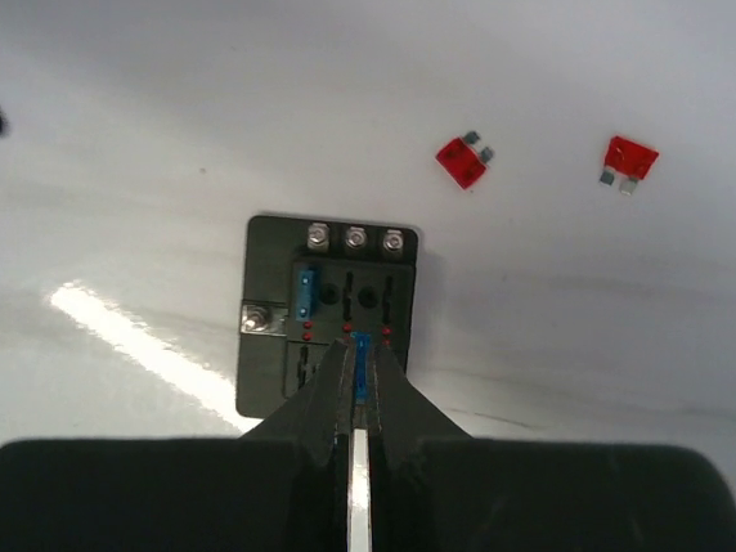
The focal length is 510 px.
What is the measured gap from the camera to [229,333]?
8.50 inches

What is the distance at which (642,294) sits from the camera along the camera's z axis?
8.20 inches

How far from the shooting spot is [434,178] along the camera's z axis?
208 mm

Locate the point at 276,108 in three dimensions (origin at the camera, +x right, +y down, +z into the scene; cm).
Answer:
(-3.8, -6.8, 20.9)

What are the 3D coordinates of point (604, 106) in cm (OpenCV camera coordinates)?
(9.5, -6.8, 20.4)

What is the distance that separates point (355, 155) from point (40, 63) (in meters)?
0.137

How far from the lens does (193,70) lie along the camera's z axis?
8.23 inches

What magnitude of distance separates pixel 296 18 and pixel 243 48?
24 millimetres

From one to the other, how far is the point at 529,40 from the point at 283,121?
0.104 m

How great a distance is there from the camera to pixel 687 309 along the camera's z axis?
208mm

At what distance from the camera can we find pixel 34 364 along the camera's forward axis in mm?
220

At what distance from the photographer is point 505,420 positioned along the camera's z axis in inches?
8.41

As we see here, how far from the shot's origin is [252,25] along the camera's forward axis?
0.207 m

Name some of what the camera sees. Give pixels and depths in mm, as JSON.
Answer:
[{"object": "blue fuse", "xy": [359, 355], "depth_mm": 129}]
